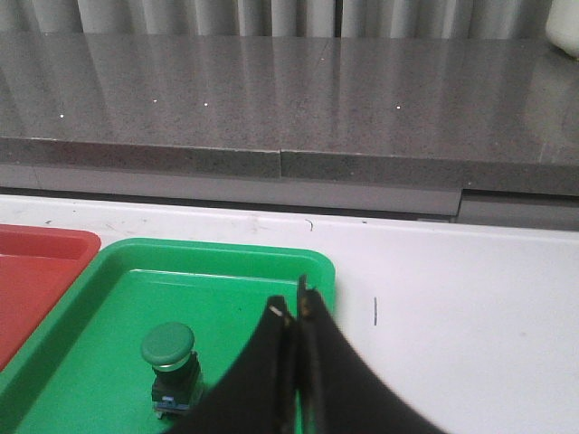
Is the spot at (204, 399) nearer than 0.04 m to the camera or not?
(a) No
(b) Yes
(a) No
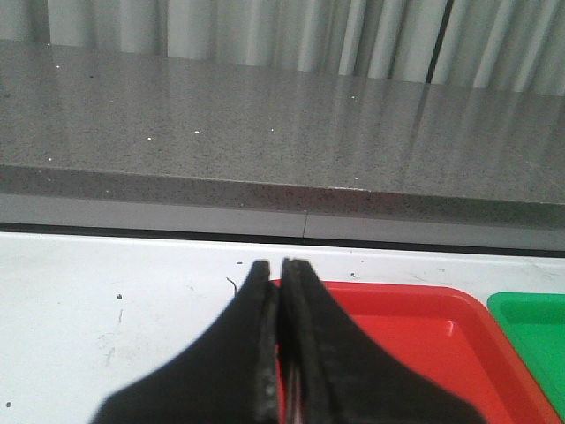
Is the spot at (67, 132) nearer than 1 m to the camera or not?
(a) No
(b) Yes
(b) Yes
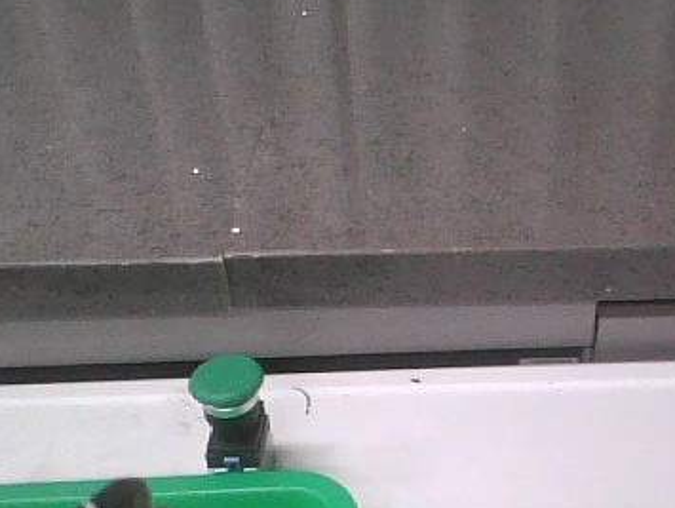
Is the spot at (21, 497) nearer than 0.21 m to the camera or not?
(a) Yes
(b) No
(b) No
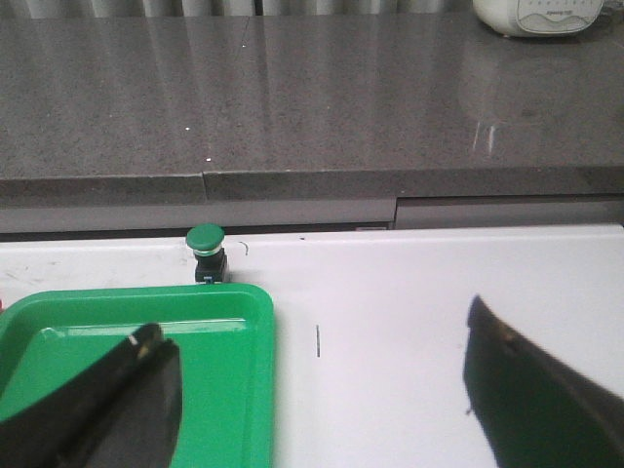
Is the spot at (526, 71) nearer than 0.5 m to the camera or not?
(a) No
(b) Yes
(a) No
